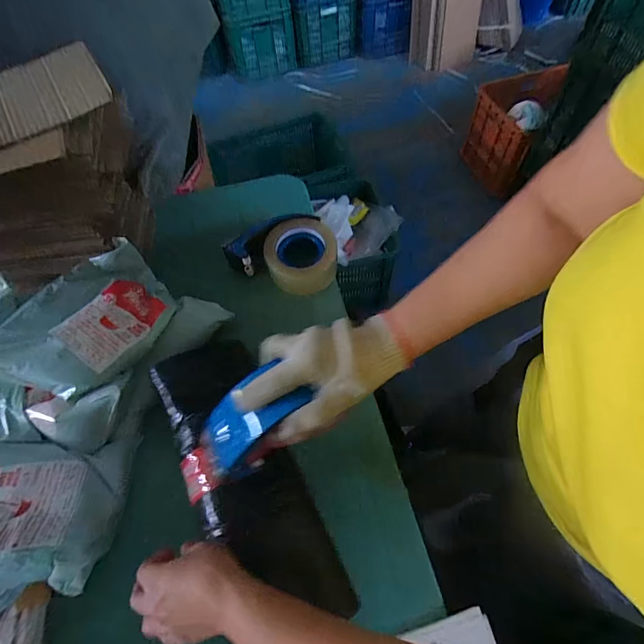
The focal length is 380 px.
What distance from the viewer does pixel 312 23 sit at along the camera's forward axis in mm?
1845

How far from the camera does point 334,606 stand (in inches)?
14.55

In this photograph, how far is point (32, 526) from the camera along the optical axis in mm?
393

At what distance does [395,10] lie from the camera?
201.5 centimetres

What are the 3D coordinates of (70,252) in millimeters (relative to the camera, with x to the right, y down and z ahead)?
(-349, -96, 528)

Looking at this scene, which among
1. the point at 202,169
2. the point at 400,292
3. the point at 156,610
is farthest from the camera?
the point at 400,292

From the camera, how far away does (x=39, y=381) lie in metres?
0.46

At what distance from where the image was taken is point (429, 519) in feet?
2.87

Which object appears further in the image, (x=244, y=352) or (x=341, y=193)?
(x=341, y=193)

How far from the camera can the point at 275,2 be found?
170.8 centimetres

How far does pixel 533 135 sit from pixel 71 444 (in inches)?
62.22

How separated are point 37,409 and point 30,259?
0.21m

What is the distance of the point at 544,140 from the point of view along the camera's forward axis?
1330 millimetres

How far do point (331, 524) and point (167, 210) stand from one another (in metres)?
0.55

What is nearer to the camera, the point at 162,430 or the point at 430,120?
the point at 162,430

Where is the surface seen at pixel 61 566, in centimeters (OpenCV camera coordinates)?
(-25.6, 24.0, 37.5)

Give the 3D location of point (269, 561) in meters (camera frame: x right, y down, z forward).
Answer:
(-0.052, 0.237, 0.378)

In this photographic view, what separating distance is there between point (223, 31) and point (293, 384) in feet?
6.47

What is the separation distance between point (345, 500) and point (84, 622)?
30.9 cm

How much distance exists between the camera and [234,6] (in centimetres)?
166.4

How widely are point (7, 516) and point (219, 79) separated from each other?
2054 millimetres

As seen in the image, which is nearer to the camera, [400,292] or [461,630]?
[461,630]

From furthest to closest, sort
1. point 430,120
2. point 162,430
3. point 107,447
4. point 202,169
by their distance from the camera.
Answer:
point 430,120, point 202,169, point 162,430, point 107,447
